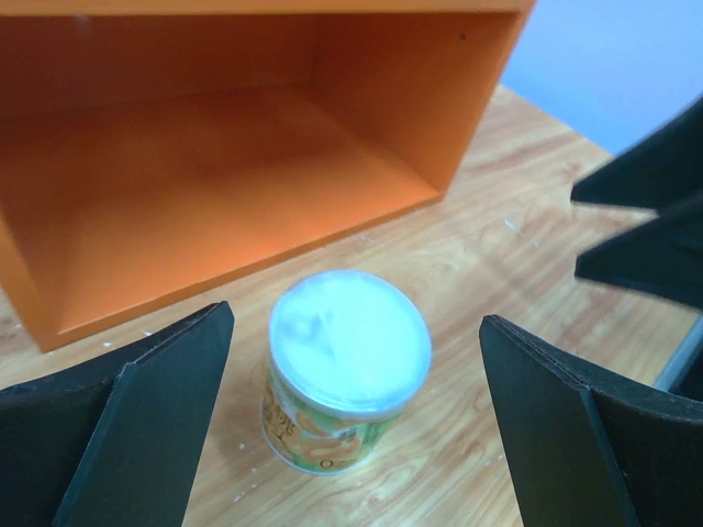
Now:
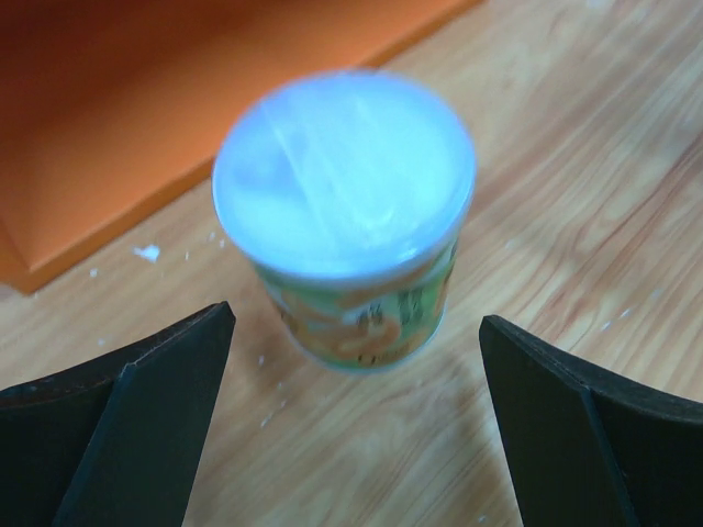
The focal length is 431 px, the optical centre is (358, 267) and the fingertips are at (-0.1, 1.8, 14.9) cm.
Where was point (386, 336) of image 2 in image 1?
[349, 450]
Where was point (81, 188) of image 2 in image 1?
[111, 272]
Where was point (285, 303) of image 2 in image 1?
[294, 417]
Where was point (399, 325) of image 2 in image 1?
[360, 444]
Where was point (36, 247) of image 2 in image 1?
[66, 314]
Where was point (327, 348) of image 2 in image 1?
[302, 451]
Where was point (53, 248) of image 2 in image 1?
[81, 320]
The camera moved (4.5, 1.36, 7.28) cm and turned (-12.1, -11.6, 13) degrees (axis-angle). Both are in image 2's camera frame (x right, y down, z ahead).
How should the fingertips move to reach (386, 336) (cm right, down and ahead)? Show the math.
In image 1: (349, 450)
Lens distortion: small
Corrected for the turn = (349, 450) rotated by (12.1, 11.6, -13) degrees = (465, 341)
Shift in x = 465 - 386 = 79 px
Pixels from centre = 465 - 358 = 107 px
Depth = (focal length * move right - pixels from centre * move ahead) / shift = (431 * 4.5 - 107 * 7.28) / 79 = (1939.5 - 778.96) / 79 = 1160.54 / 79 = 14.7 cm
Right of the camera = (x - centre x) * depth / focal length = (386 - 358) * 14.7 / 431 = 1.0 cm
Down from the camera = (y - centre y) * depth / focal length = (336 - 267) * 14.7 / 431 = 2.4 cm
Offset = (right, down, depth) - fingertips = (1.0, 2.4, 14.7) - (-0.1, 1.8, 14.9) = (1.1, 0.6, -0.2) cm
If I closed now, would that point be between the fingertips? yes
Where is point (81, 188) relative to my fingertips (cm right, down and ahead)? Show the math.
In image 1: (111, 272)
Lens distortion: small
Corrected for the turn = (111, 272) rotated by (12.1, 11.6, -13) degrees = (211, 226)
Shift in x = 211 - 81 = 130 px
Pixels from centre = 211 - 358 = -147 px
Depth = (focal length * move right - pixels from centre * move ahead) / shift = (431 * 4.5 - (-147) * 7.28) / 130 = (1939.5 - (-1070.16)) / 130 = 3009.66 / 130 = 23.2 cm
Right of the camera ~ -15.1 cm
Down from the camera ~ -4.3 cm
Offset = (right, down, depth) - fingertips = (-15.1, -4.3, 23.2) - (-0.1, 1.8, 14.9) = (-15.0, -6.1, 8.3) cm
If I closed now, would that point be between the fingertips? no
